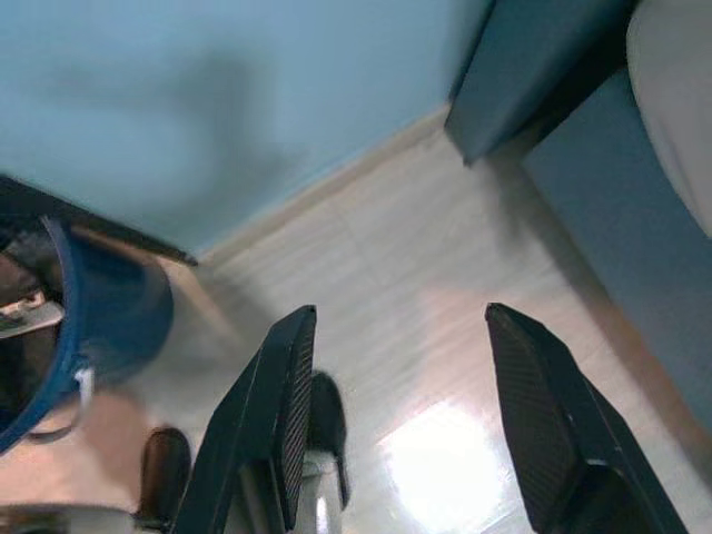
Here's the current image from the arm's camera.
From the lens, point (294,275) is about 0.662 m away.
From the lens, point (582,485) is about 0.069 m away.
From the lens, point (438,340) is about 0.653 m away.
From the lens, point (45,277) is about 0.481 m away.
